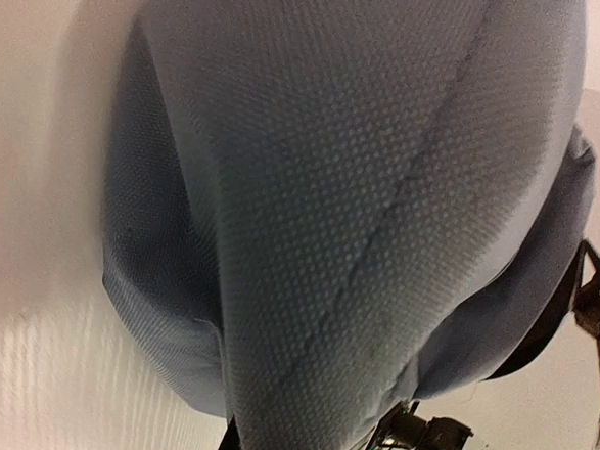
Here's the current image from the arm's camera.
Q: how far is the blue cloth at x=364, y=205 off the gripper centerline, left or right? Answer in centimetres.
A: Centering the tool tip on the blue cloth at x=364, y=205 calls for a sideways translation of 1.6cm right.
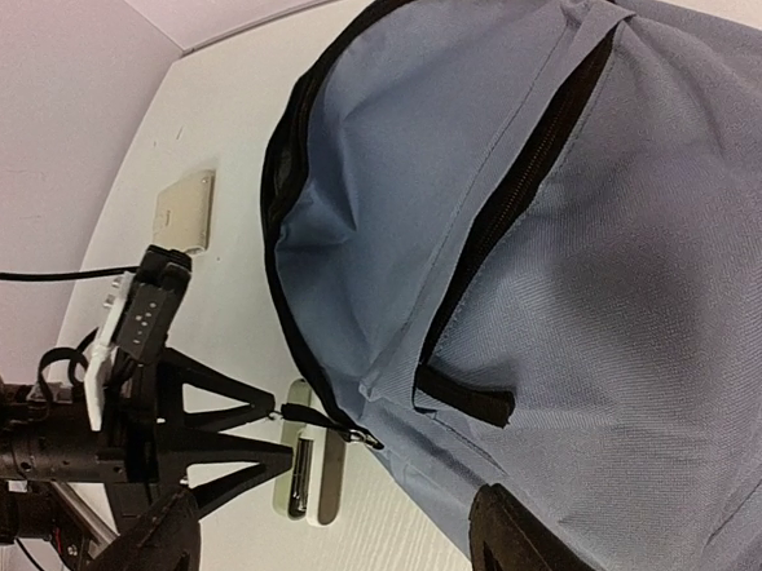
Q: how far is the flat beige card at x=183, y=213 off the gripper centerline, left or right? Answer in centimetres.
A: Centering the tool tip on the flat beige card at x=183, y=213 calls for a sideways translation of 17.6cm left.
